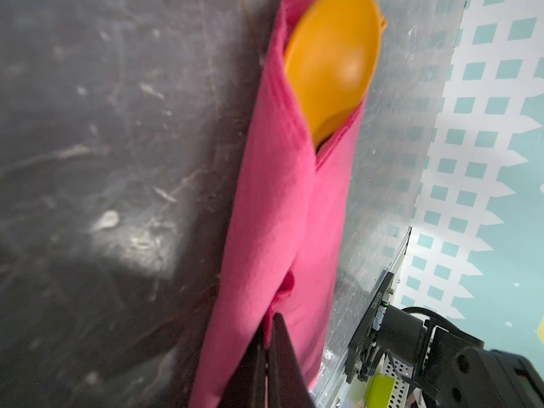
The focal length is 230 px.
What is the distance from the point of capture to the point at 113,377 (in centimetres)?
5.5

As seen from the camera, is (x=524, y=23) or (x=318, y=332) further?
(x=524, y=23)

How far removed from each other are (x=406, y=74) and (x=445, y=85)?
0.410 metres

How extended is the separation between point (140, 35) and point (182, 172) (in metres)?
0.027

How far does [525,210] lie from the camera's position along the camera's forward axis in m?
0.466

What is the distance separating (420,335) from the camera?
325mm

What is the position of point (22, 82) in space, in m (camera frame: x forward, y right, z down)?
(0.032, -0.037, -0.017)

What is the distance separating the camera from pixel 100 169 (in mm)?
43

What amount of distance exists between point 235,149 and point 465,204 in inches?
25.00

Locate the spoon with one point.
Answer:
(329,67)

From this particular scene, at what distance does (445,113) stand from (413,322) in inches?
16.69

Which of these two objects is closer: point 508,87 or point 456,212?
point 508,87

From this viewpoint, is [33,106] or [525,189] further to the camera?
[525,189]

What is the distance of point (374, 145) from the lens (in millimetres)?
178

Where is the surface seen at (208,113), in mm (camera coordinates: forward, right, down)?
(57, -16, -22)

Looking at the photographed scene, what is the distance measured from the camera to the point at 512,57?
430mm

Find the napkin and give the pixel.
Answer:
[273, 218]

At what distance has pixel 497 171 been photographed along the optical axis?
478mm

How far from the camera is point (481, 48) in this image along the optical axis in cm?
45.2
